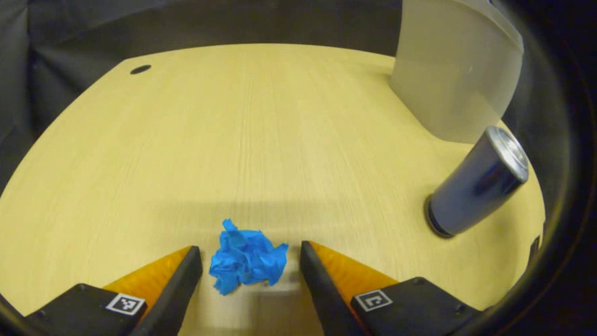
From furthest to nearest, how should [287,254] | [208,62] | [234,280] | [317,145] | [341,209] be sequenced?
1. [208,62]
2. [317,145]
3. [341,209]
4. [287,254]
5. [234,280]

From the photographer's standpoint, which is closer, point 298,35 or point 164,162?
point 164,162

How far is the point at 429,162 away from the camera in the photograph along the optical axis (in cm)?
23.9

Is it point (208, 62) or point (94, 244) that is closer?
point (94, 244)

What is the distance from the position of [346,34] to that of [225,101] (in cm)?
47.4

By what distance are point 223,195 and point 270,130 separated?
107mm

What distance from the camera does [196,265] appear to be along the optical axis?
0.383 feet

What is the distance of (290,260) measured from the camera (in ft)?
0.48

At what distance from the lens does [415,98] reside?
0.975 feet

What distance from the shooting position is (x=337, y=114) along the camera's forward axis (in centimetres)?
28.5

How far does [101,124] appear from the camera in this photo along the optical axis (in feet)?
0.72

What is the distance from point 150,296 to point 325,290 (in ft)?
0.27

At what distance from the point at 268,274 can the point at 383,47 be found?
0.72m

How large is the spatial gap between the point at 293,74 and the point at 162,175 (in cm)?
29.7

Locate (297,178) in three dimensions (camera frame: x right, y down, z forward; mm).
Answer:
(0, 11, 205)

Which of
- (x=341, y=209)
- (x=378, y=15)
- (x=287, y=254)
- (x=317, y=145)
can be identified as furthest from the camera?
(x=378, y=15)

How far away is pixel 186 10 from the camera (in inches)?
14.29

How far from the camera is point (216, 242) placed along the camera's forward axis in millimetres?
147

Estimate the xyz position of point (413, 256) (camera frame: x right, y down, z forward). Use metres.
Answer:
(0.109, 0.088, 0.158)

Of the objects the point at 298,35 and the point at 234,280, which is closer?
the point at 234,280

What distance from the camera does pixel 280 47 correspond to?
1.579ft

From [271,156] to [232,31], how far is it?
0.49m

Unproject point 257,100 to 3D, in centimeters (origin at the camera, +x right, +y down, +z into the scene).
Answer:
(-5.6, -11.0, 28.6)
